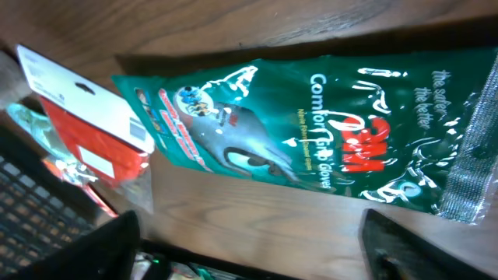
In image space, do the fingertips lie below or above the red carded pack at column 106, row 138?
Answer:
below
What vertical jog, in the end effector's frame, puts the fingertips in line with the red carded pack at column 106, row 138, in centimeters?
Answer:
down by 6.9
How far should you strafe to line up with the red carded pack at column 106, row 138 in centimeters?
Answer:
left by 19.1
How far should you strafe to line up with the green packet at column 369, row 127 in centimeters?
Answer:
right by 8.1
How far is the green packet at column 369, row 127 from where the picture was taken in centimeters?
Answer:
16.7
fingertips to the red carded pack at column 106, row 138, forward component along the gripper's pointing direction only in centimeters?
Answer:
23.5
